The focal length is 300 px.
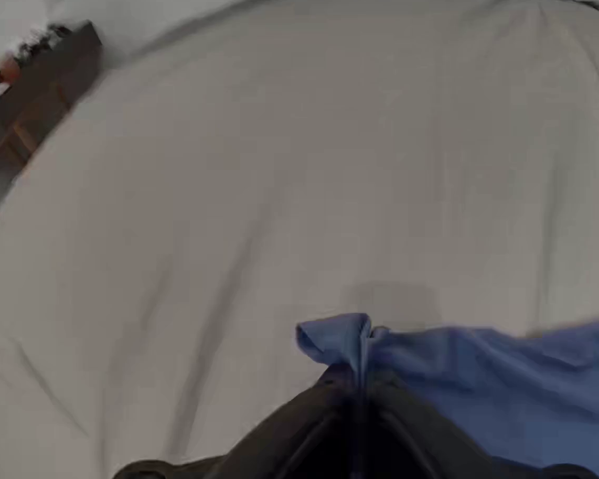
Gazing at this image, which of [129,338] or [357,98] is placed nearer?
[129,338]

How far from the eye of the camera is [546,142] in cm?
16.8

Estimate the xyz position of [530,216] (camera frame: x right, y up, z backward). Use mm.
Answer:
(136, 14, -141)

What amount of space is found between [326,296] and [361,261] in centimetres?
2.7

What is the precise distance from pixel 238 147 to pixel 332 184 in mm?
106

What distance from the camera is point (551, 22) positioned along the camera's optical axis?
343 millimetres

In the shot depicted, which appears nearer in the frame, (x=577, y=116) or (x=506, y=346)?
(x=506, y=346)

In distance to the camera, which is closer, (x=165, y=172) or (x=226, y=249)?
(x=226, y=249)

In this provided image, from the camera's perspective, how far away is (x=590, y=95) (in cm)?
18.8

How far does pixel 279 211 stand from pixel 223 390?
114mm

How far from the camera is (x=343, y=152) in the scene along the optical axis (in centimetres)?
21.4

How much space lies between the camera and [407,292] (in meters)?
0.14

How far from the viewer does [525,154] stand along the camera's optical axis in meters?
0.17

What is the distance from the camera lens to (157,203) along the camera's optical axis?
24.6cm

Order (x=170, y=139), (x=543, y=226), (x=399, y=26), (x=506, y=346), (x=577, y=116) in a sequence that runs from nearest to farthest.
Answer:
(x=506, y=346) < (x=543, y=226) < (x=577, y=116) < (x=170, y=139) < (x=399, y=26)

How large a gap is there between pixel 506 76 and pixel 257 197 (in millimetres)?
283

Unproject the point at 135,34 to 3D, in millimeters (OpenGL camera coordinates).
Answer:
(-738, 839, -962)

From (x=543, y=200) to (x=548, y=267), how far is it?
0.05 meters

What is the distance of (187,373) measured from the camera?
153 millimetres

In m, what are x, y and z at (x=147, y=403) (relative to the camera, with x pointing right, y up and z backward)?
(-0.095, -0.095, -0.149)

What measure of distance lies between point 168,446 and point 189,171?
0.706ft

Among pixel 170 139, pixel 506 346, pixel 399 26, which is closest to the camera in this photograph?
pixel 506 346

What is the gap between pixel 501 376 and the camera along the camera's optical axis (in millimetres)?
103
